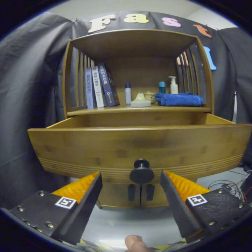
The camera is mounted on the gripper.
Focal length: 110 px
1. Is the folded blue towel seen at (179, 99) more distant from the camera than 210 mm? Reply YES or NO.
YES
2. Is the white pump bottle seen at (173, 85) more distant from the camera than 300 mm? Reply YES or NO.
YES
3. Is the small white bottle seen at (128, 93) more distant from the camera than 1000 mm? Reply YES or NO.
NO
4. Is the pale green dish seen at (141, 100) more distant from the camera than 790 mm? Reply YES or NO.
NO
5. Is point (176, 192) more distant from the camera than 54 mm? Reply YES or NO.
YES
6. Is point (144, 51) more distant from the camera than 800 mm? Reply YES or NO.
NO
